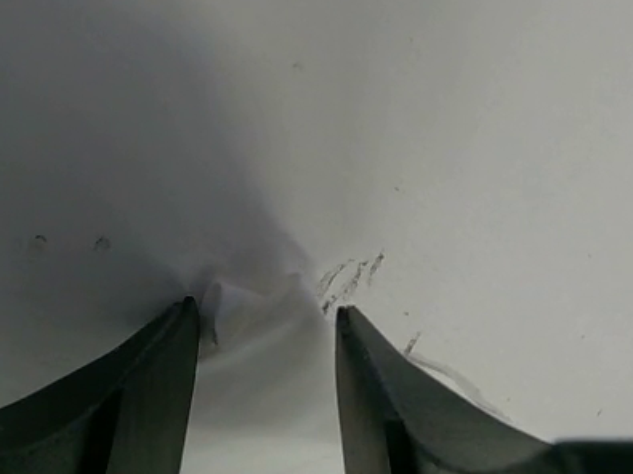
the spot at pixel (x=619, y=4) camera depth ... 180mm.
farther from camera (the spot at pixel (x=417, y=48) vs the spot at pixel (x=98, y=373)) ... The spot at pixel (x=417, y=48).
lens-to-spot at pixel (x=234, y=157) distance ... 135mm.
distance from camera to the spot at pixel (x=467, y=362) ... 239mm.
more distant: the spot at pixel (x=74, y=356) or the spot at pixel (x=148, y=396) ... The spot at pixel (x=74, y=356).
